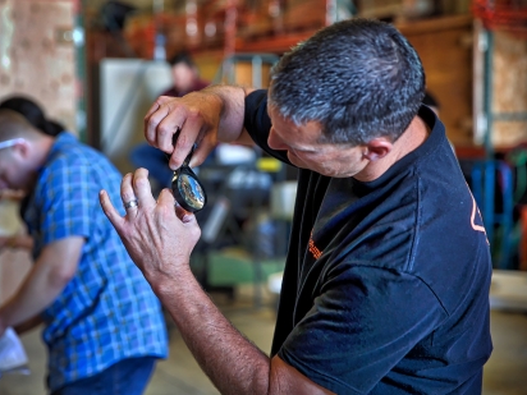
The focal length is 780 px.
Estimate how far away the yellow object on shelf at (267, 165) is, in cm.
687.9
